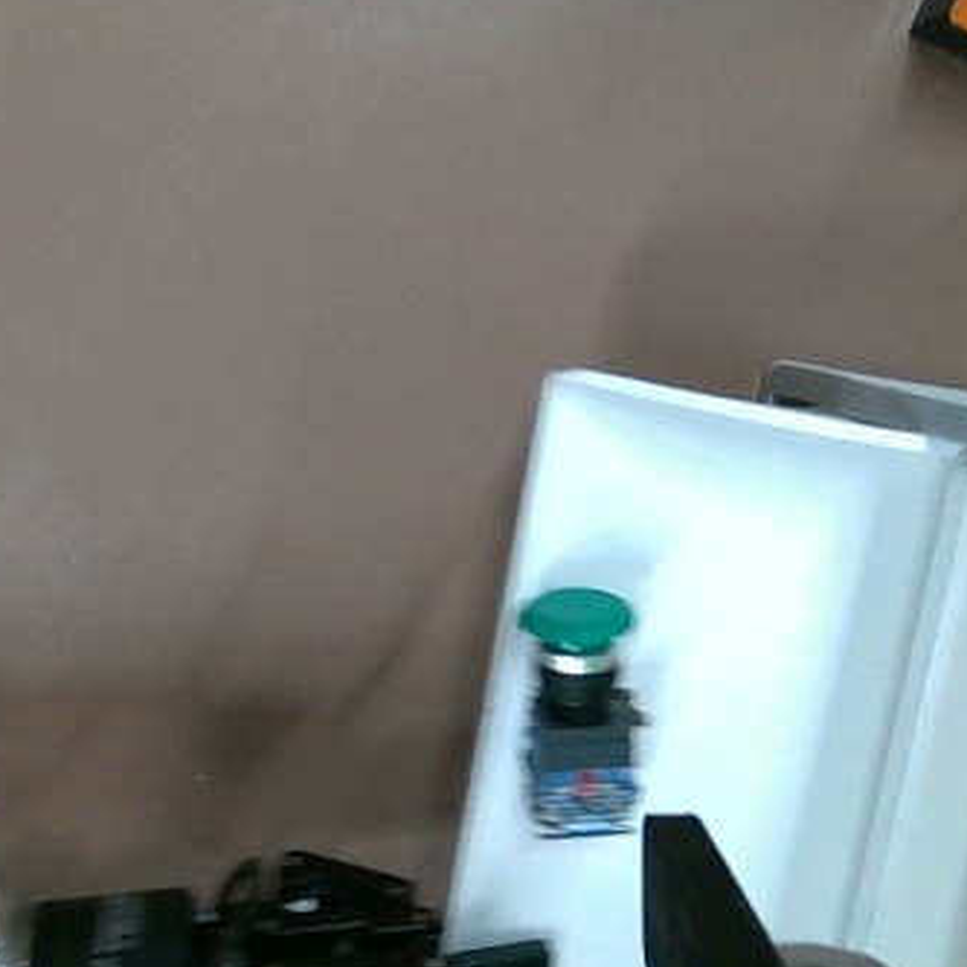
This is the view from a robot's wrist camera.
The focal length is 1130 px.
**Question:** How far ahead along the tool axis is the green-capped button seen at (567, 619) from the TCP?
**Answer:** The green-capped button seen at (567, 619): 0.231 meters.

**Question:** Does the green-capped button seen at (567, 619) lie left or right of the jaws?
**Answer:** Looks like right.

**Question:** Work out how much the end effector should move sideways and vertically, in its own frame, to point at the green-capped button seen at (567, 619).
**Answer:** It's 0.078 meters right and 0.035 meters down.

